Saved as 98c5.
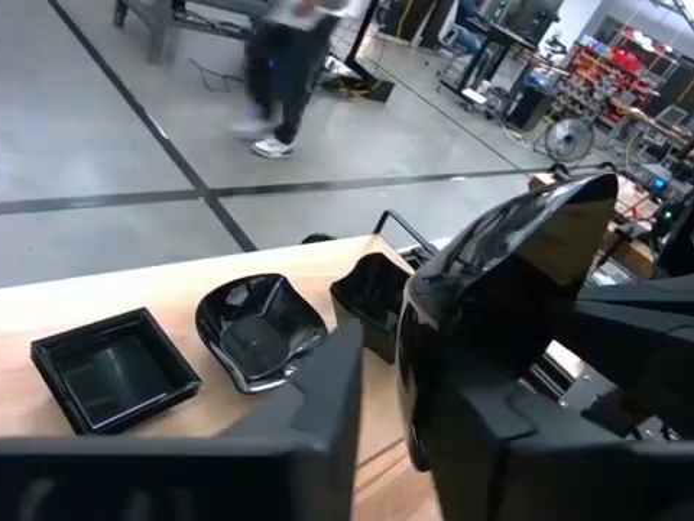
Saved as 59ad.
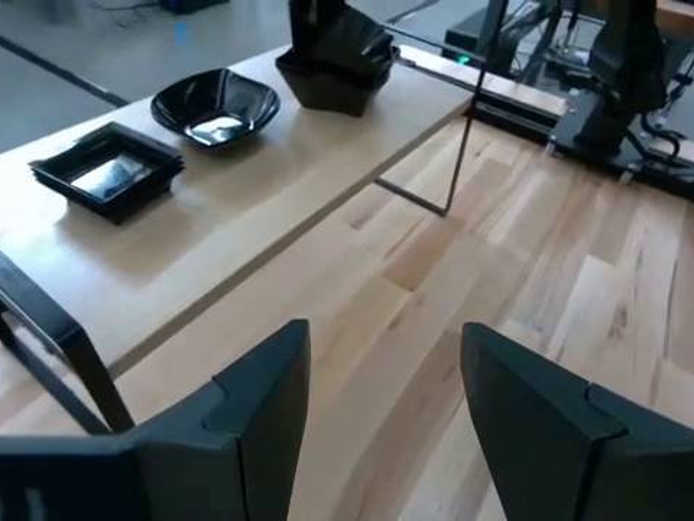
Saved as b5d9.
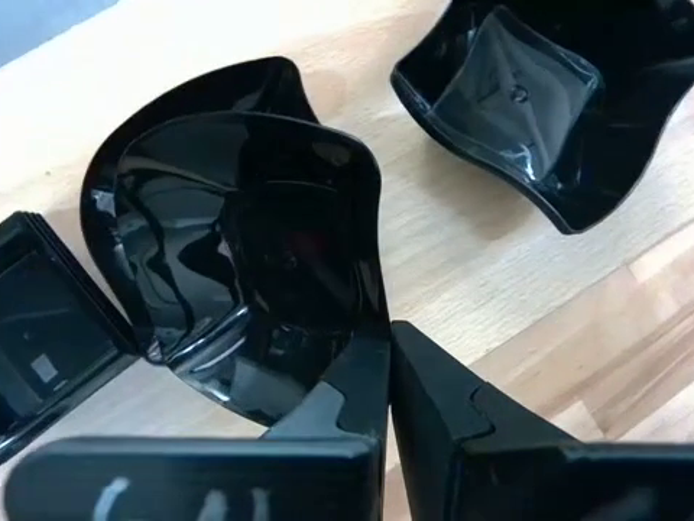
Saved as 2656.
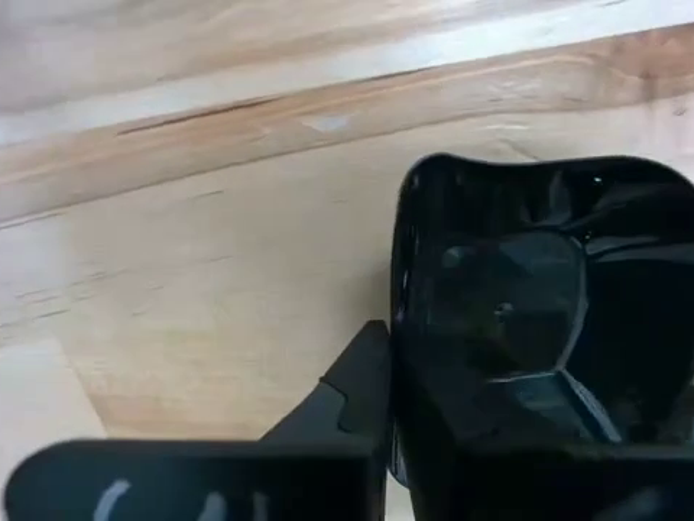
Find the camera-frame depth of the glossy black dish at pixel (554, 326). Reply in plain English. The distance from the camera to the glossy black dish at pixel (554, 326) is 0.11 m.
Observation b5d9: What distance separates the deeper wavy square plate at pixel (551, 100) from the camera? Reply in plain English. From where the picture was taken, the deeper wavy square plate at pixel (551, 100) is about 0.19 m away.
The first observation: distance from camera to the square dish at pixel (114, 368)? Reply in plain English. The camera depth at the square dish at pixel (114, 368) is 0.26 m.
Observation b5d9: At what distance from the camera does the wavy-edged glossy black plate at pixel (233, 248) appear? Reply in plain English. The depth of the wavy-edged glossy black plate at pixel (233, 248) is 0.14 m.
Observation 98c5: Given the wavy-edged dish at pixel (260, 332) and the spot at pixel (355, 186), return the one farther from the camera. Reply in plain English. Seen from the camera, of the wavy-edged dish at pixel (260, 332) and the spot at pixel (355, 186) the further one is the spot at pixel (355, 186).
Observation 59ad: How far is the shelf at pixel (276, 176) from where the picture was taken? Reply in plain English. The distance from the camera to the shelf at pixel (276, 176) is 0.33 m.
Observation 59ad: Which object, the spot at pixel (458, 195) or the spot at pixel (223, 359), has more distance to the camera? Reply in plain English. Out of the spot at pixel (458, 195) and the spot at pixel (223, 359), the one further from the camera is the spot at pixel (458, 195).
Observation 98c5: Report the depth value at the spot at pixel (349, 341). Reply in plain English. By my estimate, the spot at pixel (349, 341) is 0.09 m from the camera.
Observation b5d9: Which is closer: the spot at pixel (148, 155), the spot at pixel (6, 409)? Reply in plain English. Between the spot at pixel (148, 155) and the spot at pixel (6, 409), the one more in the foreground is the spot at pixel (148, 155).
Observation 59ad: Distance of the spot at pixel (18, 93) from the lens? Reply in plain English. The camera sees the spot at pixel (18, 93) at a depth of 2.28 m.
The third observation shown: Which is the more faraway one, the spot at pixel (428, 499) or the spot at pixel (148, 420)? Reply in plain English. Between the spot at pixel (428, 499) and the spot at pixel (148, 420), the greater distance from the camera belongs to the spot at pixel (148, 420).
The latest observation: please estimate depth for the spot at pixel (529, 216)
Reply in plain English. The camera is separated from the spot at pixel (529, 216) by 0.11 m.
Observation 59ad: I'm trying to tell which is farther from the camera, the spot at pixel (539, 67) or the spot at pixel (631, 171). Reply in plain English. Ranking the spot at pixel (539, 67) and the spot at pixel (631, 171) by depth, the farther comes out as the spot at pixel (539, 67).
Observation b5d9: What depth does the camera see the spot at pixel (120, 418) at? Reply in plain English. The camera is separated from the spot at pixel (120, 418) by 0.18 m.
